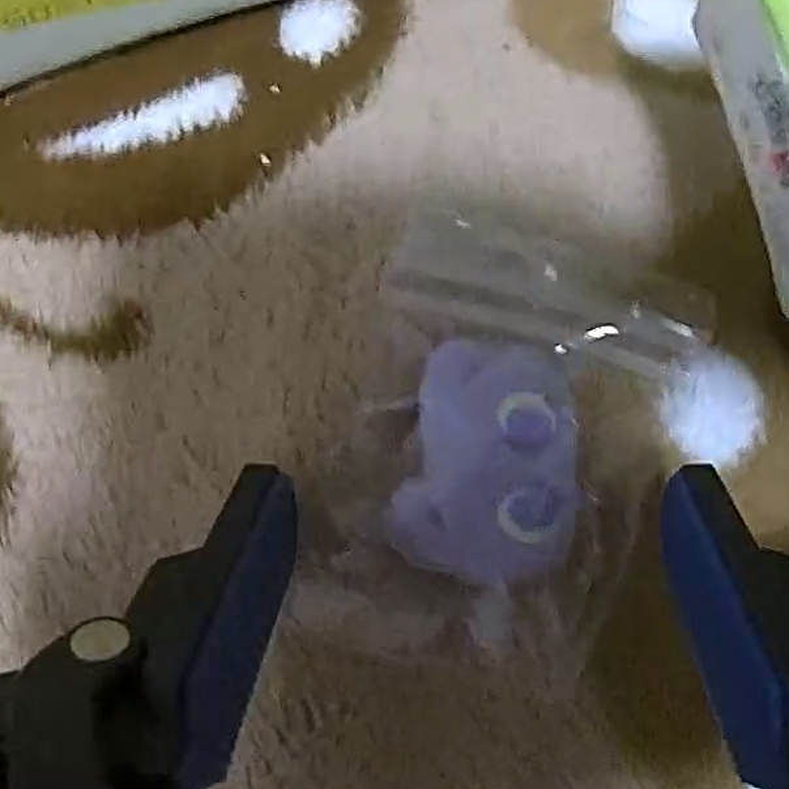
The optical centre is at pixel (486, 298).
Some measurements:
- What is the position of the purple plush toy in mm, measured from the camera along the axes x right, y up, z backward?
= (2, -30, -122)
